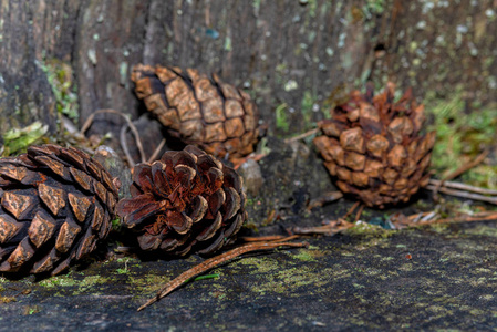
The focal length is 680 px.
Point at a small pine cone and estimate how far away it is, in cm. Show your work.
Location: (184, 204)
Edge pixels: (116, 208), (245, 198)
Size in the image = √((245 - 116)² + (208 - 198)²) = 129 px
Physical size ≈ 3.5 cm
Depth = focal length · physical size / size in the image = 680 · 3.5 / 129 = 18.4 cm
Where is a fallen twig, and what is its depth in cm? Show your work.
Location: (213, 265)
Edge pixels: (140, 307), (303, 242)
Size in the image = √((303 - 140)² + (307 - 242)²) = 175 px
Physical size ≈ 4.6 cm
Depth = focal length · physical size / size in the image = 680 · 4.6 / 175 = 17.9 cm
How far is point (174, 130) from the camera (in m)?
0.229
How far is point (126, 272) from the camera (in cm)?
18.2
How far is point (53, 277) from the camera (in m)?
0.178
